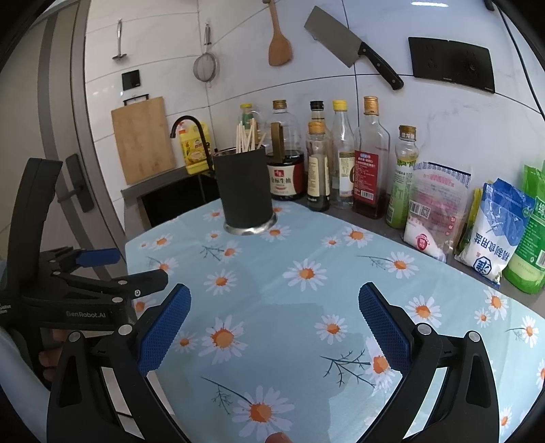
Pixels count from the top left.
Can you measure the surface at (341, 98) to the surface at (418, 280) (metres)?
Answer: 0.418
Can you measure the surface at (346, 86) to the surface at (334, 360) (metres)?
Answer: 0.515
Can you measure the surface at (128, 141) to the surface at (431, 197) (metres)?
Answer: 1.052
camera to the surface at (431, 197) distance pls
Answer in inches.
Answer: 10.9
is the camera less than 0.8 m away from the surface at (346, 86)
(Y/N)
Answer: Y.
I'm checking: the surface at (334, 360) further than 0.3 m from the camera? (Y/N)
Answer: N.
